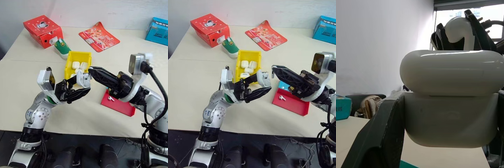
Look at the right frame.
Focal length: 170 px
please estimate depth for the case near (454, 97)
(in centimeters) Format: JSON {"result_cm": 8}
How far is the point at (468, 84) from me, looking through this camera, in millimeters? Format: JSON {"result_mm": 76}
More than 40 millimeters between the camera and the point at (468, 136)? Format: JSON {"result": true}
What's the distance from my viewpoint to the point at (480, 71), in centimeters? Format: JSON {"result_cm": 7}
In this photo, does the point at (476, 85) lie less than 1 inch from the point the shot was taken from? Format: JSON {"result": false}
